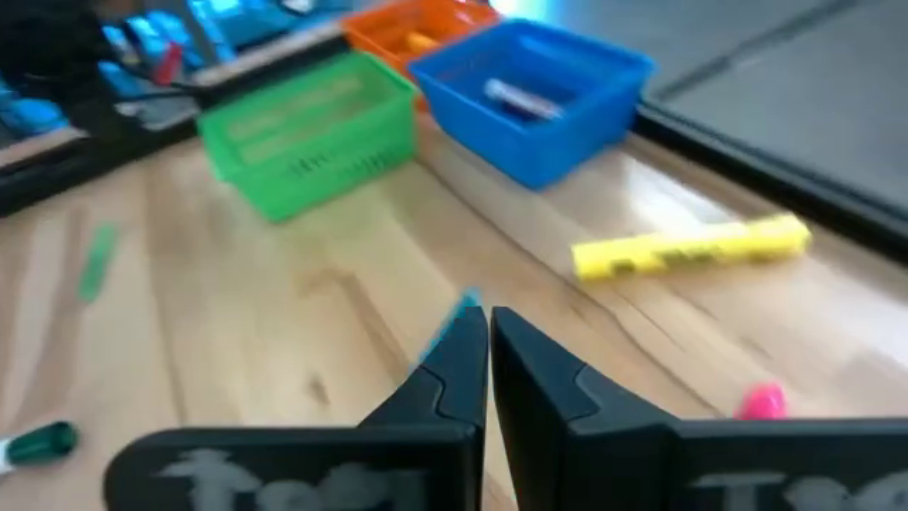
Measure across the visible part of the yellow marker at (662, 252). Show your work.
Physical size ≈ 12.0 cm
Edge pixels: (575, 265), (808, 231)
Size in the image = √((808 - 575)² + (265 - 231)²) = 235 px
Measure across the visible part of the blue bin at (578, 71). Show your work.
Physical size ≈ 13.7 cm
Edge pixels: (453, 137), (626, 50)
Size in the image = √((626 - 453)² + (137 - 50)²) = 194 px
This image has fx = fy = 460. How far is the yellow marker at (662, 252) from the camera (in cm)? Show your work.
Depth = focal length × physical size / size in the image = 460 × 12.0 / 235 = 23.5 cm
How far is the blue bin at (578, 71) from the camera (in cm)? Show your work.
Depth = focal length × physical size / size in the image = 460 × 13.7 / 194 = 32.5 cm
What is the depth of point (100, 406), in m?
0.259
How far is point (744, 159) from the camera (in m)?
0.280
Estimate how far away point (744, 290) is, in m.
0.237
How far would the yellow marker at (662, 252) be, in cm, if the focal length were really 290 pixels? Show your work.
Depth = focal length × physical size / size in the image = 290 × 12.0 / 235 = 14.8 cm
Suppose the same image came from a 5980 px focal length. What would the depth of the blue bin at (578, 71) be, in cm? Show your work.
Depth = focal length × physical size / size in the image = 5980 × 13.7 / 194 = 422.3 cm
